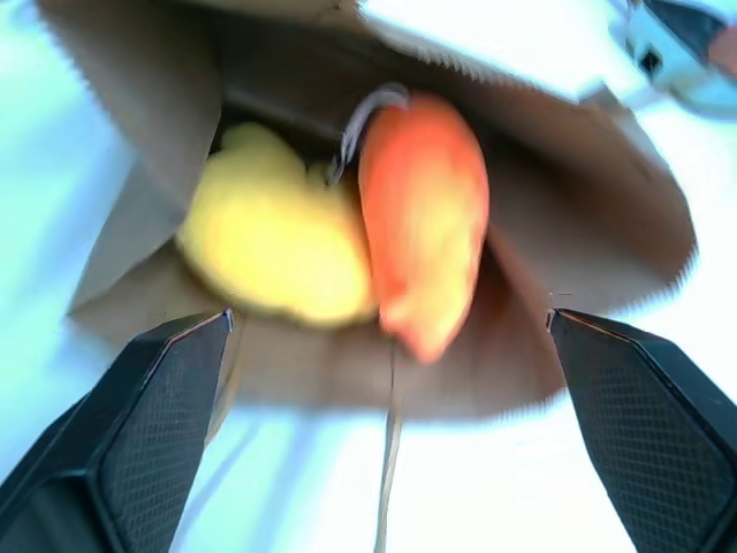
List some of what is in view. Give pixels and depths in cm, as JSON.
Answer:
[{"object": "orange toy", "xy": [426, 219], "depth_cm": 15.8}, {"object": "yellow toy", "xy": [271, 247], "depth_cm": 16.5}]

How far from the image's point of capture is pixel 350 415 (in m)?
0.19

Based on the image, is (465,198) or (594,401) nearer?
(594,401)

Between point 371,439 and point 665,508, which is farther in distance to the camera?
point 371,439

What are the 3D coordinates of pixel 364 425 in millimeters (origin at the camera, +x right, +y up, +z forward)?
(1, -63, 191)

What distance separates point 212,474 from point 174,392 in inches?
4.58

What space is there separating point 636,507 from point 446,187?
0.11 meters

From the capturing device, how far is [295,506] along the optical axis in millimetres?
174

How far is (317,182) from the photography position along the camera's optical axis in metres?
0.18

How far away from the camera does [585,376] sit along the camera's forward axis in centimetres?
8.8

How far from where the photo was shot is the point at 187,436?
7.8cm

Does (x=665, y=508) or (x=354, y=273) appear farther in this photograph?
(x=354, y=273)

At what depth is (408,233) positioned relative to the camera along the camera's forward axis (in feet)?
0.52

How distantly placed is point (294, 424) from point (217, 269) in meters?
0.07

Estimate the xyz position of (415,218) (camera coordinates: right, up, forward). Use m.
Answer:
(0.018, 0.020, 0.158)

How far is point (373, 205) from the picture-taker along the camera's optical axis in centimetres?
16.8

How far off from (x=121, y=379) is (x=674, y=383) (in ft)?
0.26

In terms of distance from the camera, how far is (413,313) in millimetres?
163
